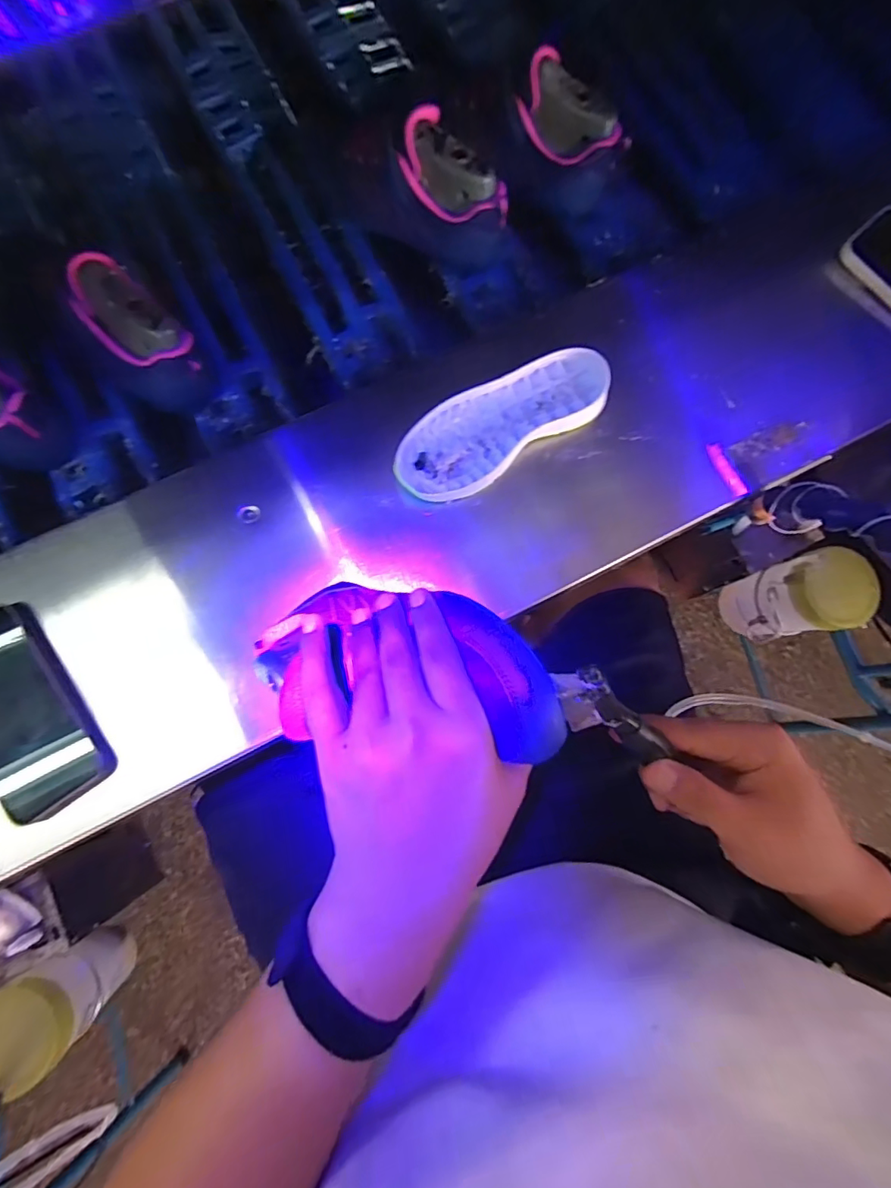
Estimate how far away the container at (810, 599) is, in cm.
51.8
